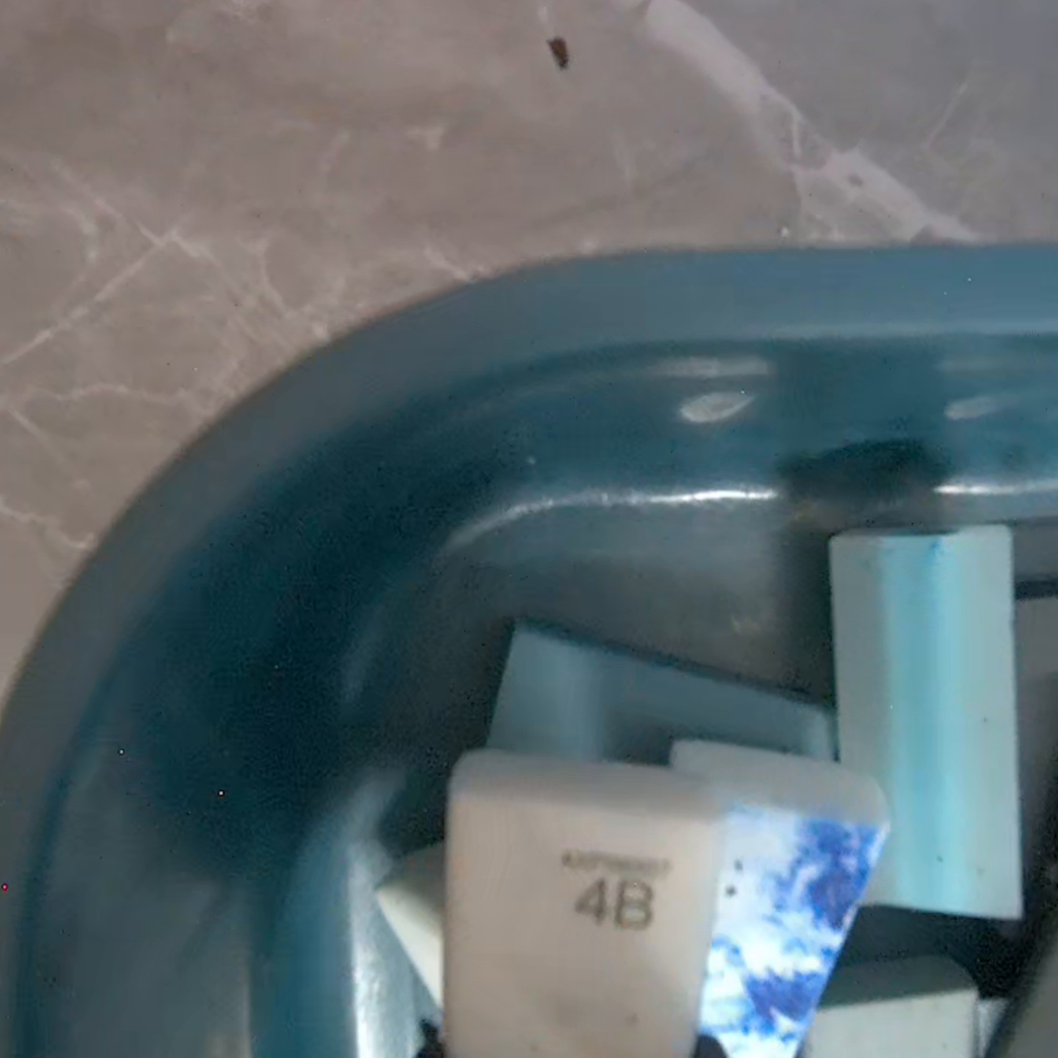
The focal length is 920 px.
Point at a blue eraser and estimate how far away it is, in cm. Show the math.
Pixel: (917, 590)
Opposite edges: (920, 533), (933, 912)
Size in pixels = sqrt((933 - 920)^2 + (912 - 533)^2) = 379 px
Physical size: about 4.4 cm
Distance from the camera = focal length * physical size / size in pixels = 920 * 4.4 / 379 = 10.7 cm
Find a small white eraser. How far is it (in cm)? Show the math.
Pixel: (579, 846)
Opposite edges: (445, 991), (697, 1012)
Size in pixels = sqrt((697 - 445)^2 + (1012 - 991)^2) = 253 px
Physical size: about 2.3 cm
Distance from the camera = focal length * physical size / size in pixels = 920 * 2.3 / 253 = 8.4 cm
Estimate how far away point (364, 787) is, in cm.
12.2
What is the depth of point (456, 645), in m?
0.121
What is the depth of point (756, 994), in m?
0.114
